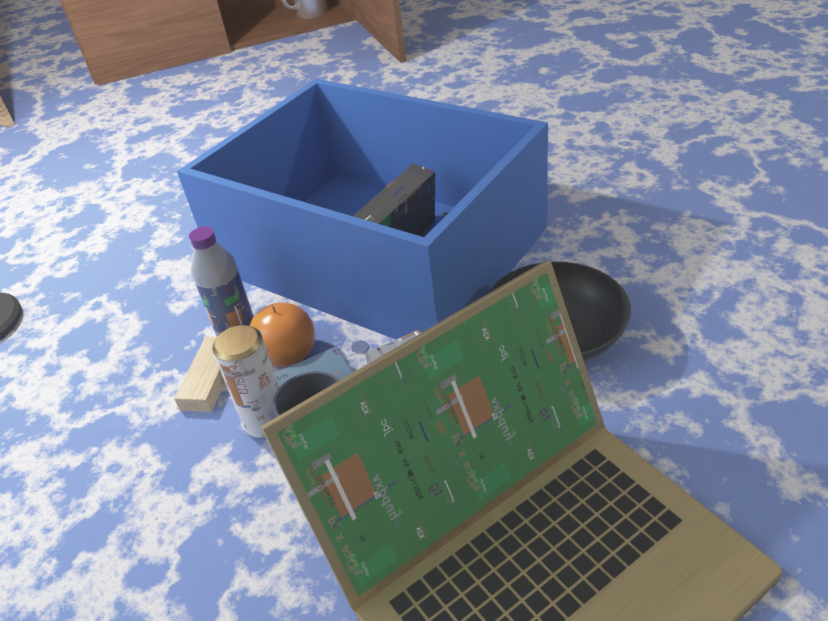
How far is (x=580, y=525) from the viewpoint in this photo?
0.70 metres

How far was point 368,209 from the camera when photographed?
1.00 metres

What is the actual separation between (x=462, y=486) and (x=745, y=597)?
26.2 centimetres

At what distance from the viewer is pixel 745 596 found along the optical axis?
0.64 metres

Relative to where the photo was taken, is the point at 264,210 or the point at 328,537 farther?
the point at 264,210

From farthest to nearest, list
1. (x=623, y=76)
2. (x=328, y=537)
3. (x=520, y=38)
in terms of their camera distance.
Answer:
(x=520, y=38)
(x=623, y=76)
(x=328, y=537)

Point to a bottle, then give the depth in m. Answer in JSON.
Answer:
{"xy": [218, 282], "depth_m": 0.911}

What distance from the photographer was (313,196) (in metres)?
1.22

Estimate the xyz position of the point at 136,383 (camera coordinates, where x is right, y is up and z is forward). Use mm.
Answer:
(-352, -93, 935)

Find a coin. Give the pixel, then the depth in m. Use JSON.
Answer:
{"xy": [360, 347], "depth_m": 0.937}

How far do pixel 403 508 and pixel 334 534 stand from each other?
0.229 feet

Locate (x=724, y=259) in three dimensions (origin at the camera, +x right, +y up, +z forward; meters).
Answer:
(0.417, 0.068, 0.990)

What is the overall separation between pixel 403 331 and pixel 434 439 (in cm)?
25.6

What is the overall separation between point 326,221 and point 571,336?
0.32m

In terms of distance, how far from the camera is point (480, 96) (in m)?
1.43

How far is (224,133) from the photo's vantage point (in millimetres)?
1433

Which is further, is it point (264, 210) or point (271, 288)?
point (271, 288)

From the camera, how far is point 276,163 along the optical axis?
1.13 m

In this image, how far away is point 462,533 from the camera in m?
0.71
